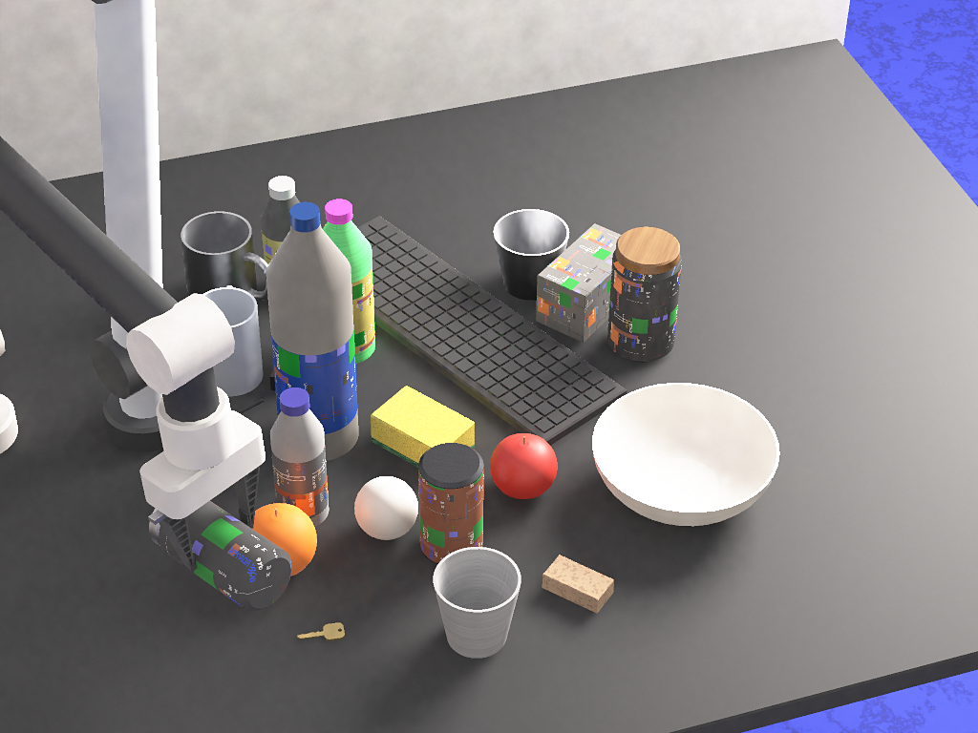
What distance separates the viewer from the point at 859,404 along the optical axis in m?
2.321

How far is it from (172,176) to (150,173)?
25.09 inches

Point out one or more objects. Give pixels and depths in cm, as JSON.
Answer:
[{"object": "ball", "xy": [386, 508], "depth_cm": 211.2}, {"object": "bottle", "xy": [314, 326], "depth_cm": 211.6}]

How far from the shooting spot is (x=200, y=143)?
2.661 metres

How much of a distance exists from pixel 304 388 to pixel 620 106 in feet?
2.589

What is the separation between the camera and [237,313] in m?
2.328

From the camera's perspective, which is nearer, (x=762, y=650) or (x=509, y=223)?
(x=762, y=650)

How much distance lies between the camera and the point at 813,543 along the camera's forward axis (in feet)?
7.081

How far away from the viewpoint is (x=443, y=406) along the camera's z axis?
2.253m

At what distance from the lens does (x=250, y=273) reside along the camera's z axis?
241.2 cm

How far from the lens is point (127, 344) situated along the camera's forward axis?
70.58 inches

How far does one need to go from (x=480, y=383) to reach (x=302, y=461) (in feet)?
0.961

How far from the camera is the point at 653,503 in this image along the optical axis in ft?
7.198

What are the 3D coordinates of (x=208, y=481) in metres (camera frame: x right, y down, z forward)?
(-0.255, 0.105, 1.862)

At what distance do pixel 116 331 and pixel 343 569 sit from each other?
348 mm

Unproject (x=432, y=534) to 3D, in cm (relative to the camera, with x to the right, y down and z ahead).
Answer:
(-5.8, 17.2, 210.2)

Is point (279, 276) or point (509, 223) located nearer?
point (279, 276)

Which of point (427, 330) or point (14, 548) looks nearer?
point (14, 548)
